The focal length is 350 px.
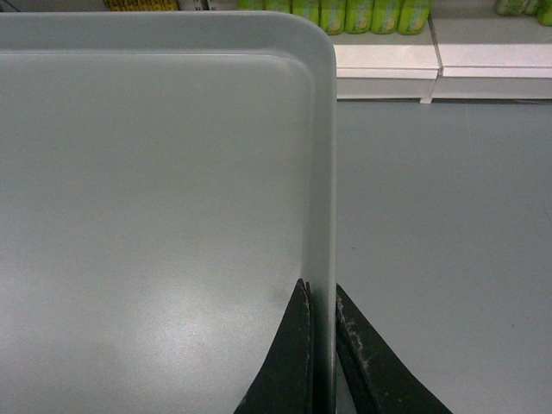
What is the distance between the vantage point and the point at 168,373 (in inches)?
3.72

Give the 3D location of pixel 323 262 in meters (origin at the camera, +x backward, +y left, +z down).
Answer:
(-0.086, -0.011, 0.012)

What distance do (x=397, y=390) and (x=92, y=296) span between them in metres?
0.090

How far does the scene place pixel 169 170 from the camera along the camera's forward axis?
0.128 metres

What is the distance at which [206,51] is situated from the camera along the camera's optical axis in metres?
0.156

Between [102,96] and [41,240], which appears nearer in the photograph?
[41,240]

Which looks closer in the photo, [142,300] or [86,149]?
[142,300]

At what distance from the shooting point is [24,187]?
4.97 inches

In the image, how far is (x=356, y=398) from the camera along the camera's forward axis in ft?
0.220

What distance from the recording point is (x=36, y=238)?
116 millimetres

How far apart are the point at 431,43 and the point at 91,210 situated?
1.409 m

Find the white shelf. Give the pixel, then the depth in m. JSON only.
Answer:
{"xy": [388, 65], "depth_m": 1.183}

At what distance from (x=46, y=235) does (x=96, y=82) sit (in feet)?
0.241

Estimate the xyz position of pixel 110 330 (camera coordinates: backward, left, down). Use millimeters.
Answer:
(-100, 49, 34)

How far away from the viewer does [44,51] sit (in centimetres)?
15.9

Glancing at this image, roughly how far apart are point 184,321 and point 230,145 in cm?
6.6

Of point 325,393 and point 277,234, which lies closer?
point 325,393

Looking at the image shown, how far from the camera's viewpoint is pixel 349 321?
3.12 inches
